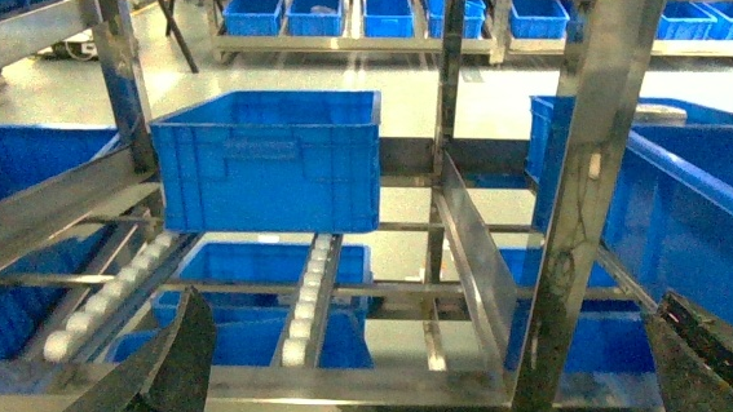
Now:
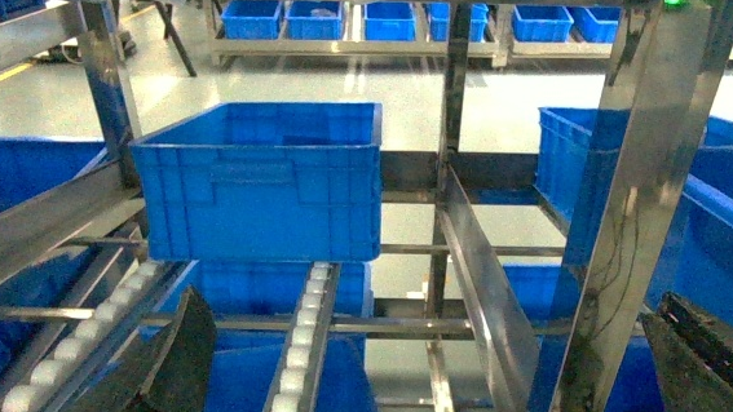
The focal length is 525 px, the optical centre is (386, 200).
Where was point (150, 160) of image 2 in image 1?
[167, 138]
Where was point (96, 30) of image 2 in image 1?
[110, 22]
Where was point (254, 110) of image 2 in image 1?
[259, 98]
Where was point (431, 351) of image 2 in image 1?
[428, 332]
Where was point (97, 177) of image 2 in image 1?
[111, 161]
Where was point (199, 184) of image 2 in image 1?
[212, 159]
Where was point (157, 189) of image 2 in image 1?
[173, 164]
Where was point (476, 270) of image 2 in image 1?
[469, 245]
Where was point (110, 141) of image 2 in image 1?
[123, 127]
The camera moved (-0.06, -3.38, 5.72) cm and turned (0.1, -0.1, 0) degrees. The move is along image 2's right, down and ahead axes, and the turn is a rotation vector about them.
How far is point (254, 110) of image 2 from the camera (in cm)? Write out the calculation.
In image 1: (259, 98)
Lens distortion: small
Without the rotation = (259, 98) rotated by (-0.1, 0.1, 0) degrees = (260, 99)
Disparity in y = 99 - 110 = -11 px
Pixels from centre = 99 - 200 = -101 px
Depth = (focal length * move down - pixels from centre * move ahead) / disparity = (525 * (-3.38) - (-101) * 5.72) / (-11) = (-1774.5 - (-577.72)) / (-11) = -1196.78 / (-11) = 108.8 cm
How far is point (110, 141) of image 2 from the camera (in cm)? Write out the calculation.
In image 1: (123, 127)
Lens distortion: small
Without the rotation = (123, 127) rotated by (-0.1, 0.1, 0) degrees = (124, 128)
Disparity in x = 124 - 110 = 14 px
Pixels from centre = 124 - 386 = -262 px
Depth = (focal length * move right - pixels from centre * move ahead) / disparity = (525 * (-0.06) - (-262) * 5.72) / 14 = (-31.5 - (-1498.64)) / 14 = 1467.14 / 14 = 104.8 cm
